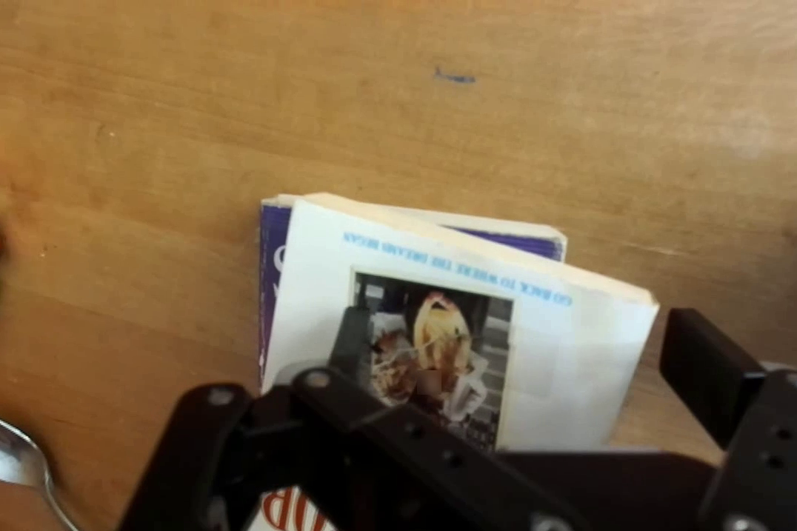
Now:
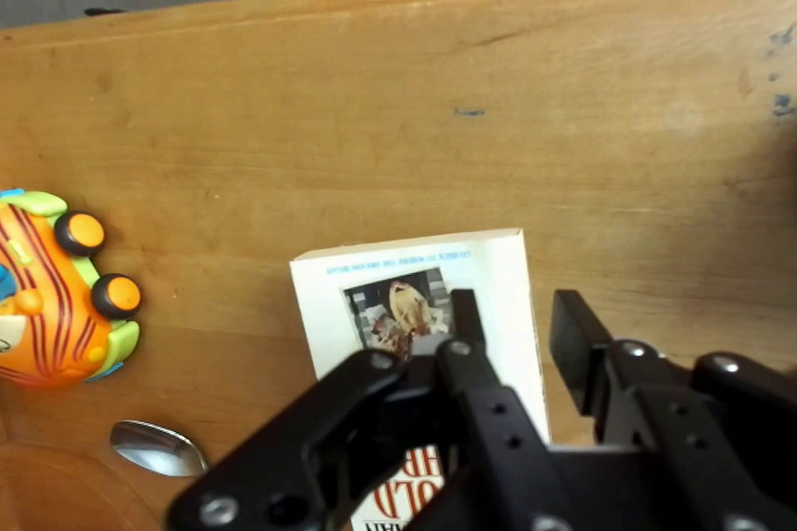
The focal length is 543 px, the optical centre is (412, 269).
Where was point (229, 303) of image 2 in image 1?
[110, 276]
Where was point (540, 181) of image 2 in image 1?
[533, 186]
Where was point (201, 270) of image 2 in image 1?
[80, 227]
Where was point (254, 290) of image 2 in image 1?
[142, 265]
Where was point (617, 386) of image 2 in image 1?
on the gripper
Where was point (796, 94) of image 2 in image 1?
out of view
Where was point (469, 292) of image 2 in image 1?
moved
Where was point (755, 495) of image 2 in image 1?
on the gripper
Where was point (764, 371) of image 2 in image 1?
on the gripper
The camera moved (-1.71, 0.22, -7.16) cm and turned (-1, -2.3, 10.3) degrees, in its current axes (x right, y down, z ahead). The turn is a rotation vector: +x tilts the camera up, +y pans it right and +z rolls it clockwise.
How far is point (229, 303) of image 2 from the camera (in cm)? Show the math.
Same point in image 1: (110, 276)
Lens distortion: small
With the camera's turn undone = (110, 276) rotated by (1, 2.3, -10.3) degrees = (143, 317)
Parallax in x = 143 - 229 = -86 px
Pixels from centre = 143 - 412 = -269 px
Depth = (focal length × move right - pixels from centre × move ahead) / parallax = (543 × (-1.71) - (-269) × (-7.16)) / (-86) = (-928.53 - 1926.04) / (-86) = -2854.57 / (-86) = 33.2 cm
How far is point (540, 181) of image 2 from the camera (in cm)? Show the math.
Same point in image 1: (533, 186)
Lens distortion: small
With the camera's turn undone = (533, 186) rotated by (1, 2.3, -10.3) degrees = (538, 153)
Parallax in y = 153 - 181 = -28 px
Pixels from centre = 153 - 269 = -116 px
Depth = (focal length × move down - pixels from centre × move ahead) / parallax = (543 × 0.22 - (-116) × (-7.16)) / (-28) = (119.46 - 830.56) / (-28) = -711.1 / (-28) = 25.4 cm
